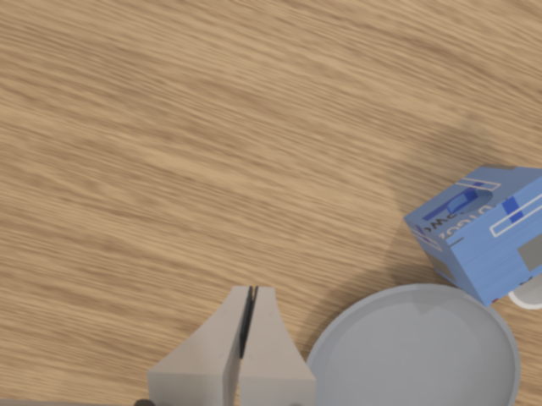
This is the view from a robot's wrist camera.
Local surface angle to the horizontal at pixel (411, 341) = 0°
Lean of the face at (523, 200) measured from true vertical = 90°
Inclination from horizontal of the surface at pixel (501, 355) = 35°
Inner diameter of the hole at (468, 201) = 1 inch
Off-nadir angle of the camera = 11°
